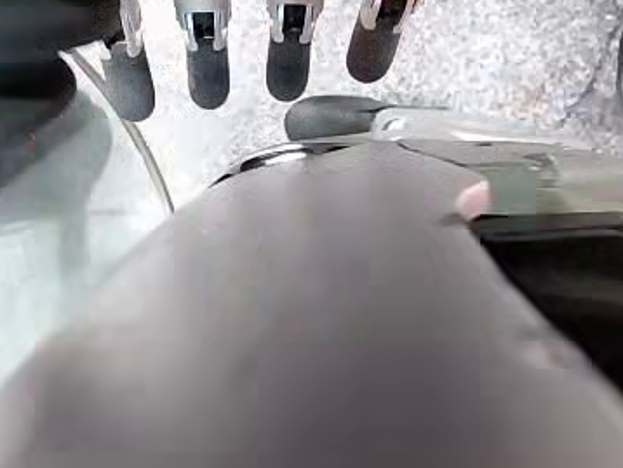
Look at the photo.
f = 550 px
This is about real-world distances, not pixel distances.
The direct distance between the spot at pixel (434, 307) and the spot at pixel (350, 287) works out to 2 cm.
The spot at pixel (267, 279) sits 14 cm from the camera.
In this photo, of the spot at pixel (131, 53) and the spot at pixel (455, 286), the one closer to the camera is the spot at pixel (131, 53).
By my estimate, the spot at pixel (597, 63) is 62 cm from the camera.
